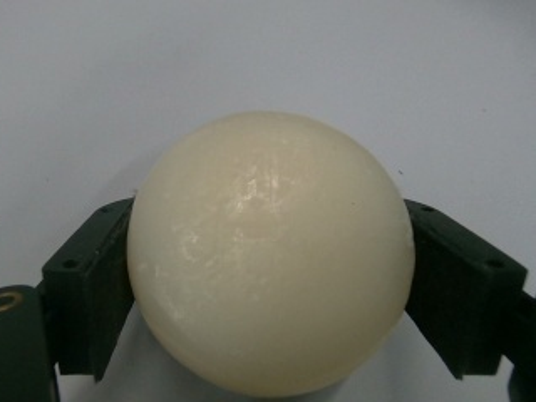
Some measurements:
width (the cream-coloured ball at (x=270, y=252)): 5.8 centimeters.
